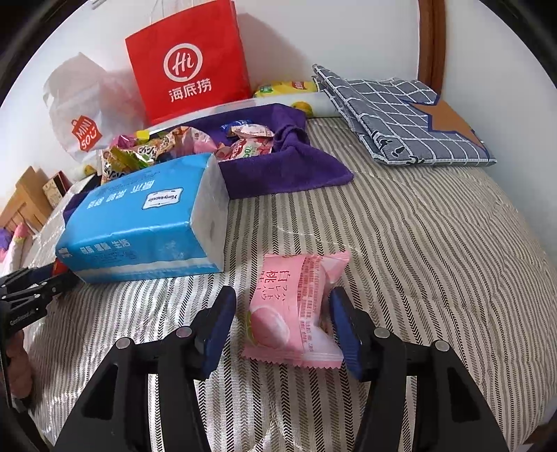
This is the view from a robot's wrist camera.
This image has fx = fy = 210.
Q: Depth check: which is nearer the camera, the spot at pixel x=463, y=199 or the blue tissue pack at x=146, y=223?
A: The blue tissue pack at x=146, y=223.
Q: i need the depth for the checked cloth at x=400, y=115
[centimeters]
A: 26.7 centimeters.
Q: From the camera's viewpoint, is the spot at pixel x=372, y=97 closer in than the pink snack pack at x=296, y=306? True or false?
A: False.
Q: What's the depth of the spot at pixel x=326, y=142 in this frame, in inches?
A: 10.7 inches.
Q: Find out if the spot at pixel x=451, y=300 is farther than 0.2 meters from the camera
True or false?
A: False.
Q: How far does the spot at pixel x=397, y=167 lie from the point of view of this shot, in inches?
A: 8.4 inches.
